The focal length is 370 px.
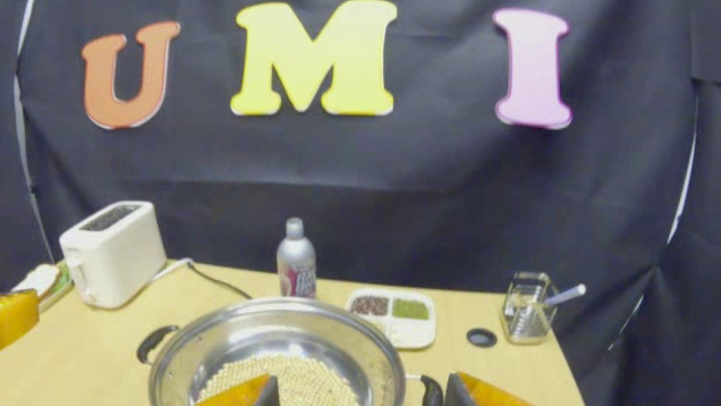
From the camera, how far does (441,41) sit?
2.217 ft

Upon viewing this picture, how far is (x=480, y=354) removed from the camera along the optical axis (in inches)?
19.41

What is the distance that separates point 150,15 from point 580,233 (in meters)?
1.205

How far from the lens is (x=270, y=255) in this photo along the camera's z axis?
830mm

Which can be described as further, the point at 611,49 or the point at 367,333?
the point at 611,49

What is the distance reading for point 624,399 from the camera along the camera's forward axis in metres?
0.640

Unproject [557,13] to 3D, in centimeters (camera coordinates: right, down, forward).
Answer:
(42.2, -48.8, 60.9)

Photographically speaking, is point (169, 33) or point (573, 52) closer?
point (573, 52)

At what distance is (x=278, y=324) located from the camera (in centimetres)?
42.6

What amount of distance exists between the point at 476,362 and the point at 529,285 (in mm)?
171

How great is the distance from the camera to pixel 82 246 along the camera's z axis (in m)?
0.509

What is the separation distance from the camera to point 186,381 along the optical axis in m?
0.331

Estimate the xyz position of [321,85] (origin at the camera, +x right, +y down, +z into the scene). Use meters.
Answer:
(-0.081, -0.281, 0.730)

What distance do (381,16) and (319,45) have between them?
0.497 feet

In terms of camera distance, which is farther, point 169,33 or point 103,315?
point 169,33

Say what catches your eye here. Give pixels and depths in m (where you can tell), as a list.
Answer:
- white divided tray (397,313): 0.595 m
- wire holder (527,307)
- pot (283,381)

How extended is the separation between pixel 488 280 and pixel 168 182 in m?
0.804

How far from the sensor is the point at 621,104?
618mm
